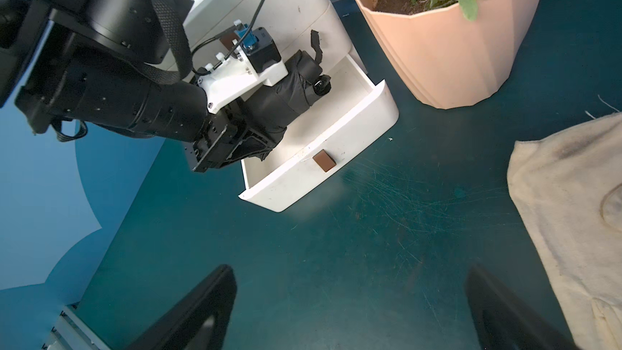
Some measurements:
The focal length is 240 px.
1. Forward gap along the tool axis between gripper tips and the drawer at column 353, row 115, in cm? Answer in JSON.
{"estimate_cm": 26.4}
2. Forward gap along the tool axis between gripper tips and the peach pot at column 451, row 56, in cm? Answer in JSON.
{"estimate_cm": 20.5}
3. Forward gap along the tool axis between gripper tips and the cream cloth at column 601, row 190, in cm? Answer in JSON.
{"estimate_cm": 14.1}
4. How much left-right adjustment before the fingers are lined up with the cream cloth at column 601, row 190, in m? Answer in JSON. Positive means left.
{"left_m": -0.253}
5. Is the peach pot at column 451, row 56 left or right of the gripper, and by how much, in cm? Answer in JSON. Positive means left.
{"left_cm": -10.5}
